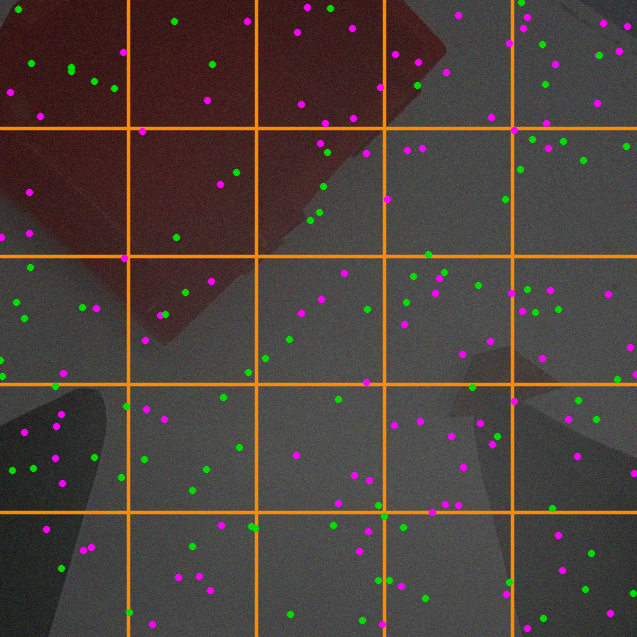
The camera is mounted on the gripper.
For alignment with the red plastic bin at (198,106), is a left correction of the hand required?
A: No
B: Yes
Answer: B
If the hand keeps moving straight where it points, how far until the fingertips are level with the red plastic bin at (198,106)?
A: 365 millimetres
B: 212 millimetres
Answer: B
